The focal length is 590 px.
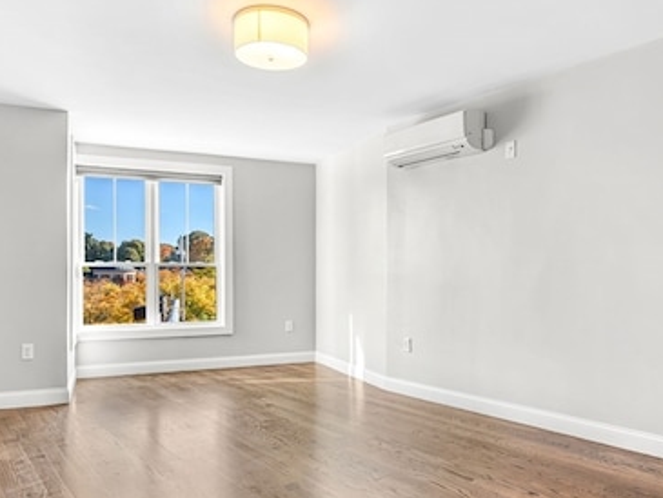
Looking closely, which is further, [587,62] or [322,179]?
[322,179]

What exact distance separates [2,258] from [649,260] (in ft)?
14.6

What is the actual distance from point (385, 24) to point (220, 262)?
3952 millimetres

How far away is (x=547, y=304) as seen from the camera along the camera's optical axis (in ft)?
12.2

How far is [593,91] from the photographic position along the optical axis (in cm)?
352

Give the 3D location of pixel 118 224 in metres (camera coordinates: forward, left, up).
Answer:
(6.19, 2.14, 0.24)

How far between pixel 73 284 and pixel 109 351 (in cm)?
80

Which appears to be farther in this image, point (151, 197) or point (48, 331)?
point (151, 197)

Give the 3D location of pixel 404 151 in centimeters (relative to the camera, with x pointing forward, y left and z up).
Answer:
(468, -58, 76)

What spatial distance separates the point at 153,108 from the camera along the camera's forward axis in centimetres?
470

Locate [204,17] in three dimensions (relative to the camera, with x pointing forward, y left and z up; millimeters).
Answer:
(3054, 623, 1142)

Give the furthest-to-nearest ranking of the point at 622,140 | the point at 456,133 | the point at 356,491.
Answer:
the point at 456,133 → the point at 622,140 → the point at 356,491

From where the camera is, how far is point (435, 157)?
4528mm

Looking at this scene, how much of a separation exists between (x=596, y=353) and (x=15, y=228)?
166 inches

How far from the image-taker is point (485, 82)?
3.99m

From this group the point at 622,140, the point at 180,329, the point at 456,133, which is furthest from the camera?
the point at 180,329

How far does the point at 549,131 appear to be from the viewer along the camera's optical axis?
12.4ft

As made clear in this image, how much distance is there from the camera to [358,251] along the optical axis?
5880mm

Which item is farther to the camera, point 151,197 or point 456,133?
point 151,197

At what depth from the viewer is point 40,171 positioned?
4.75m

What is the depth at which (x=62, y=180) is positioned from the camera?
4789 mm

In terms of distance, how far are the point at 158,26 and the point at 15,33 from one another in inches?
31.3

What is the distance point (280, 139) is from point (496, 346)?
112 inches
